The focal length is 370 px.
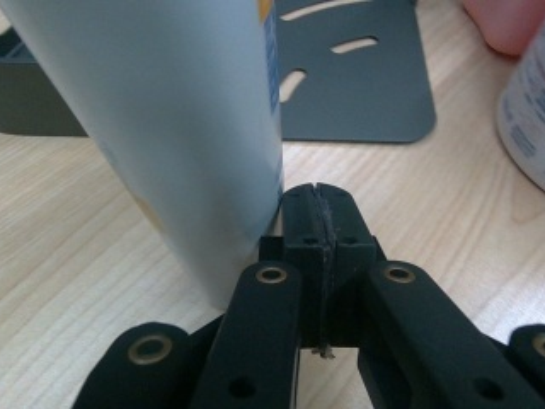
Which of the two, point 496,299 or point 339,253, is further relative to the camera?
point 496,299

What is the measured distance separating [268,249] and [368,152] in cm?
9.0

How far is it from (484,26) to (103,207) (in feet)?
0.665

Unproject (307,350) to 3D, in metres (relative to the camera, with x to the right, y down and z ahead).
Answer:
(0.011, 0.046, 0.117)

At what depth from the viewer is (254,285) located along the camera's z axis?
68 mm

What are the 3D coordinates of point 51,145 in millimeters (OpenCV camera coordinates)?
(-101, -27, 171)

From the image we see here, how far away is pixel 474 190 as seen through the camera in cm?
14.5

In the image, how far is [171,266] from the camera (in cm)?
13.6

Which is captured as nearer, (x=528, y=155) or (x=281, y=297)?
(x=281, y=297)

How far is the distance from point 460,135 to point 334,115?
56 millimetres

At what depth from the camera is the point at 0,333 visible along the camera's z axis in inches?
5.00

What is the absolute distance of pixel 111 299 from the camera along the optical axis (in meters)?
0.131

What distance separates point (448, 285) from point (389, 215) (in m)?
0.032

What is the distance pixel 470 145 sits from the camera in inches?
6.16

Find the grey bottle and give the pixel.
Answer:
(166,128)

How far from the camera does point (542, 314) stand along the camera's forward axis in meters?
0.119

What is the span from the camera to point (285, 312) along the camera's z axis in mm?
61

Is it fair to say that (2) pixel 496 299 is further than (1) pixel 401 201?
No
